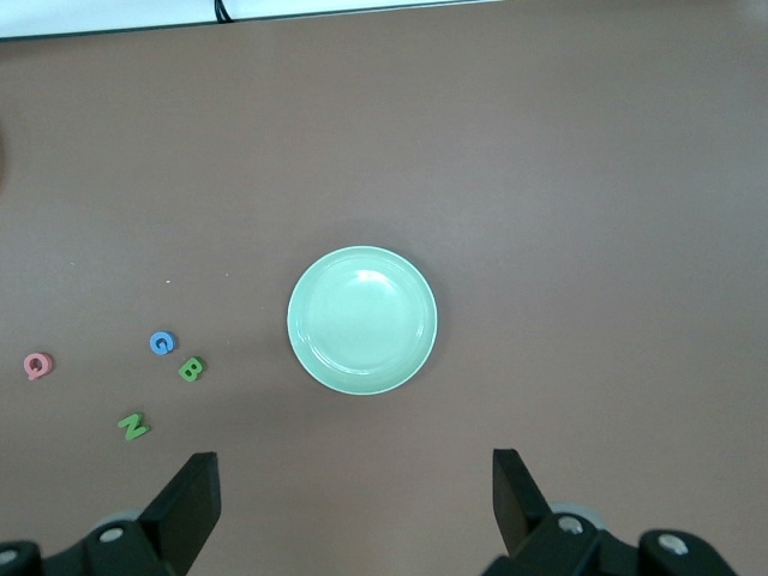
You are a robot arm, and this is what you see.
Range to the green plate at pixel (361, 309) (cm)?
63.4
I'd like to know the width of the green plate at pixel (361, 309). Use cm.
19.6
